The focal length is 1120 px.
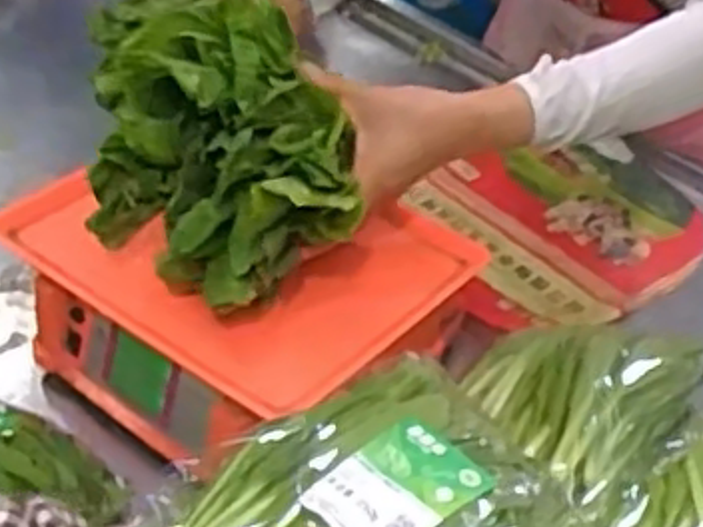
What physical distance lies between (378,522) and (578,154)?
0.72 meters

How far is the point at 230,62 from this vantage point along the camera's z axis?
718mm

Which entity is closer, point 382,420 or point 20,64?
point 382,420

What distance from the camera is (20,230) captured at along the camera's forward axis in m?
0.83

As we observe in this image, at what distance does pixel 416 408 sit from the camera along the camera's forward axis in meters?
0.57

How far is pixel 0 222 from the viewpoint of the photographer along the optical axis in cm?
84.8

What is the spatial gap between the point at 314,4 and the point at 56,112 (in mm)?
387

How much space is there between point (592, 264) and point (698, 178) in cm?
17.0

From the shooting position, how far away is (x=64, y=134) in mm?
1160

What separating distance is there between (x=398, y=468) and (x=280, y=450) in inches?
2.76

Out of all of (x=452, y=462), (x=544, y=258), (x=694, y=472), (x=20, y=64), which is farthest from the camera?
(x=20, y=64)

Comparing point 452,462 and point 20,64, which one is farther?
point 20,64

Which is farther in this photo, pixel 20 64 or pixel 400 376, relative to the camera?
pixel 20 64

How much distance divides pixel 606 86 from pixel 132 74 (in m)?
0.33

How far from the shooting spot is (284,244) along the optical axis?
0.73 meters

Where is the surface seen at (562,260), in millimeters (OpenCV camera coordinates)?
(195, -3, 1025)

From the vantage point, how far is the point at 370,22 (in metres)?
1.39

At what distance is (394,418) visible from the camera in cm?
56.3

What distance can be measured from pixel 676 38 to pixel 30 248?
490 mm

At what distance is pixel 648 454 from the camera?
28.75 inches

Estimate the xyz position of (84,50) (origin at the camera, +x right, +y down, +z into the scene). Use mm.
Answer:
(-307, -245, 1327)

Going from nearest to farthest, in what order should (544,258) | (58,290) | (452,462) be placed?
(452,462), (58,290), (544,258)

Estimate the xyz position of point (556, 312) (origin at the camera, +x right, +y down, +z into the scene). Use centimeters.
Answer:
(18.2, 4.3, 98.3)
